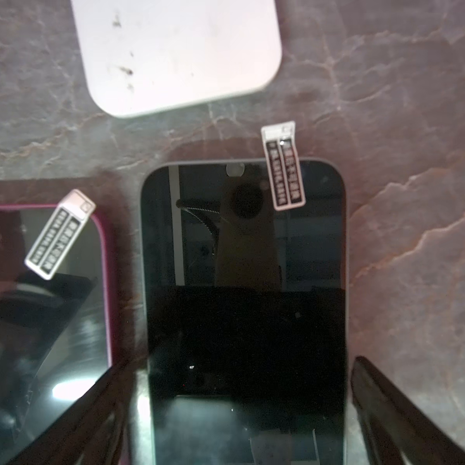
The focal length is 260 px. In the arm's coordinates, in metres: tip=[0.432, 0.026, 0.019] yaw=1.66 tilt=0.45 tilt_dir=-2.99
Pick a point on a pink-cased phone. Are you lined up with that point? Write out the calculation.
Pink-cased phone: pixel (7, 305)
Where the gripper would land: (239, 377)
Offset right in the picture ≈ -0.081 m
Offset up in the picture ≈ 0.024 m
Picture right, in the arm's axes = (cos(yaw), sin(yaw)) = (cos(1.66), sin(1.66)) = (-0.089, 0.996)
Picture up, in the arm's axes = (-sin(yaw), cos(yaw)) = (-0.996, -0.089)
Move = offset right × picture right + offset up × picture up = -0.081 × (-0.089, 0.996) + 0.024 × (-0.996, -0.089) = (-0.017, -0.083) m
Goal = tip + move = (0.432, 0.026) + (-0.017, -0.083) = (0.415, -0.057) m
Length of the move = √((-0.017)² + (-0.083)²) = 0.085 m
Lined up (within 0.02 m)? 0.085 ≥ 0.02, so no
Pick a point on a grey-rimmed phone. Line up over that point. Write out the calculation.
Grey-rimmed phone: pixel (245, 282)
Where the gripper would land: (239, 377)
Offset right in the picture ≈ 0.002 m
Offset up in the picture ≈ 0.033 m
Picture right, in the arm's axes = (cos(yaw), sin(yaw)) = (cos(1.66), sin(1.66)) = (-0.089, 0.996)
Picture up, in the arm's axes = (-sin(yaw), cos(yaw)) = (-0.996, -0.089)
Move = offset right × picture right + offset up × picture up = 0.002 × (-0.089, 0.996) + 0.033 × (-0.996, -0.089) = (-0.033, -0.001) m
Goal = tip + move = (0.432, 0.026) + (-0.033, -0.001) = (0.399, 0.025) m
Length of the move = √((-0.033)² + (-0.001)²) = 0.033 m
Already lined up (within 0.02 m)? 0.033 ≥ 0.02, so no
